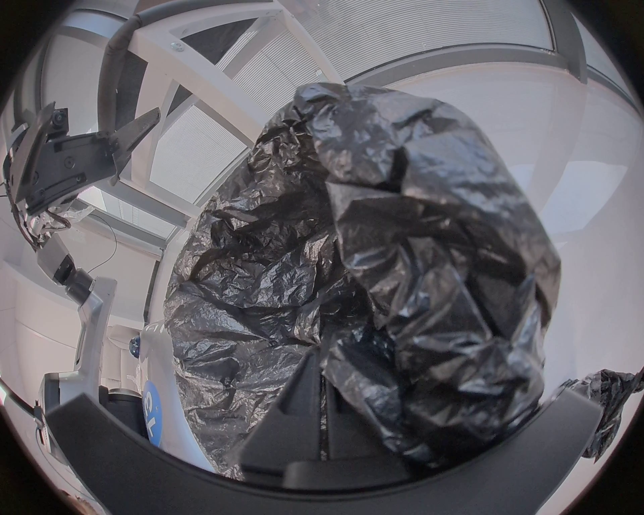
Report the depth value at the surface at x=240, y=156. The distance from the camera to the surface at x=240, y=156 is 862mm.
